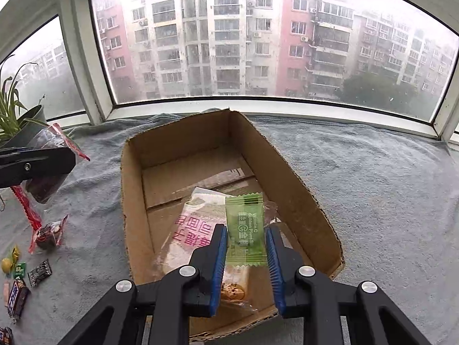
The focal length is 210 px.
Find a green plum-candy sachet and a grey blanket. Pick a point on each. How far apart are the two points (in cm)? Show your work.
Green plum-candy sachet: pixel (244, 229), depth ~ 12.2 cm
Grey blanket: pixel (395, 201), depth ~ 25.6 cm
Gap in the image plane ~ 22.9 cm
Depth gap = 25.6 - 12.2 = 13.4 cm
Total distance = sqrt(gap in the image plane**2 + depth gap**2) = sqrt(22.9**2 + 13.4**2) = 26.5 cm
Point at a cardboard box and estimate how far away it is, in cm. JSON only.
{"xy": [310, 208], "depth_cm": 19.1}
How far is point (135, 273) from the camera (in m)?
0.139
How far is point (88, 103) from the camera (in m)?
0.335
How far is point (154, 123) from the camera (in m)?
0.374
